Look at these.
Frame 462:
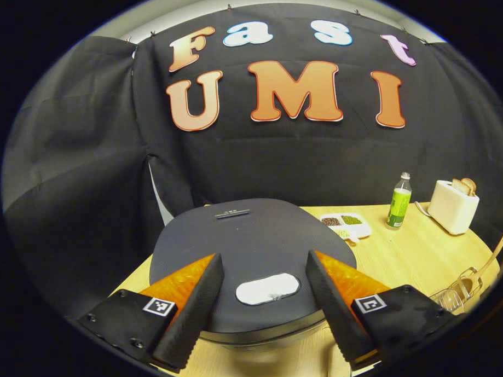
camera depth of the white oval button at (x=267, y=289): 12.4 cm.
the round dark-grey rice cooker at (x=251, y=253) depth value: 17.6 cm.
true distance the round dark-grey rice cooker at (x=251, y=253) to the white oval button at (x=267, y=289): 5.6 cm.
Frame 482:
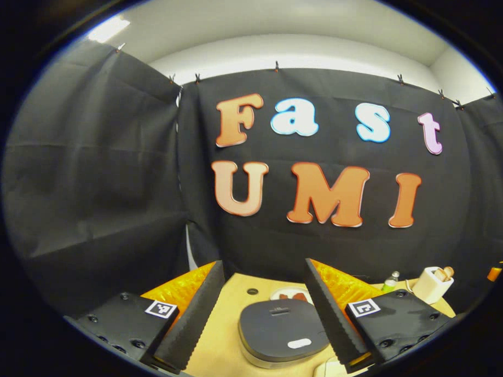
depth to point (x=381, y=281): 66.9 cm.
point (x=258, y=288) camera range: 75.3 cm.
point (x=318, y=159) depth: 78.1 cm.
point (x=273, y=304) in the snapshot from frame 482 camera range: 40.8 cm.
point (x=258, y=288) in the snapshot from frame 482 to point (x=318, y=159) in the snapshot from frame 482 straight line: 79.0 cm.
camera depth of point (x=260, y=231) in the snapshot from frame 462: 21.7 cm.
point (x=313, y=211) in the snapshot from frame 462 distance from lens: 66.1 cm.
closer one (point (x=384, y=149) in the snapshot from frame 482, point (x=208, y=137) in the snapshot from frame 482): Point (x=384, y=149) in the snapshot from frame 482.
